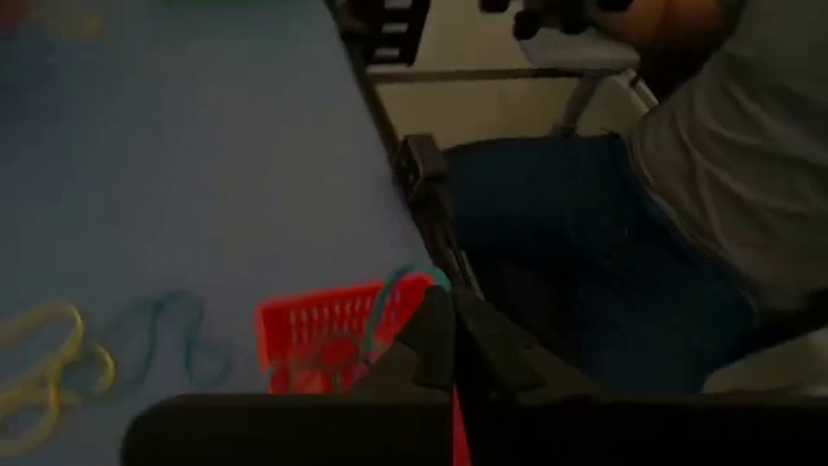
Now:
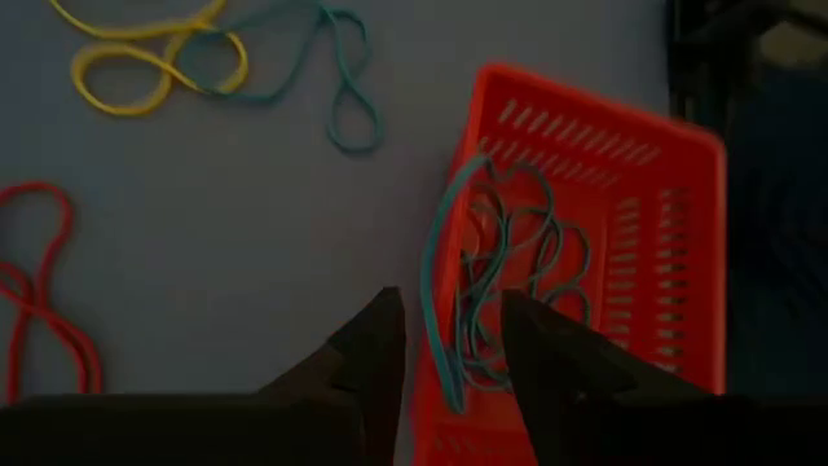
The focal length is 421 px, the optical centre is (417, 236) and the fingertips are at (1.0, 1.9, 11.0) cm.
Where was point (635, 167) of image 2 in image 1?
[397, 304]
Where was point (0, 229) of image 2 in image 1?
out of view
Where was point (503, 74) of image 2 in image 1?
[271, 308]
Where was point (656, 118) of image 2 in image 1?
[385, 280]
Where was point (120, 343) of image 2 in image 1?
out of view
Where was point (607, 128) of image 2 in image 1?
[359, 297]
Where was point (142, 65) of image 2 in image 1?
[32, 410]
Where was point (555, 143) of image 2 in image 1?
[337, 316]
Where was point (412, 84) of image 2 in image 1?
[238, 319]
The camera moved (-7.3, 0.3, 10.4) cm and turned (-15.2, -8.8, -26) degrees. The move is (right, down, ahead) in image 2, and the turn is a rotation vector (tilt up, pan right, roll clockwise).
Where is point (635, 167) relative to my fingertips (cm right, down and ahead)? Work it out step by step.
In image 1: (397, 304)
Lens distortion: small
Corrected for the turn = (397, 304) rotated by (15.2, 8.8, 26) degrees = (457, 194)
Shift in x = 457 - 635 = -178 px
Pixels from centre = 457 - 417 = 40 px
Depth = (focal length * move right - pixels from centre * move ahead) / shift = (421 * (-7.3) - 40 * 10.4) / (-178) = (-3073.3 - 416) / (-178) = -3489.3 / (-178) = 19.6 cm
Right of the camera: about 10.3 cm
Down from the camera: about -3.3 cm
Offset = (right, down, depth) - fingertips = (10.3, -3.3, 19.6) - (1.0, 1.9, 11.0) = (9.3, -5.2, 8.6) cm
Would the fingertips close on that exact spot? no
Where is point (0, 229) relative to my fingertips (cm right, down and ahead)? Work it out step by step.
In image 1: out of view, so can't triangulate
Depth: about 15.2 cm
Right of the camera: about -15.3 cm
Down from the camera: about -0.3 cm
Offset = (right, down, depth) - fingertips = (-15.3, -0.3, 15.2) - (1.0, 1.9, 11.0) = (-16.3, -2.2, 4.2) cm
Would the fingertips close on that exact spot? no
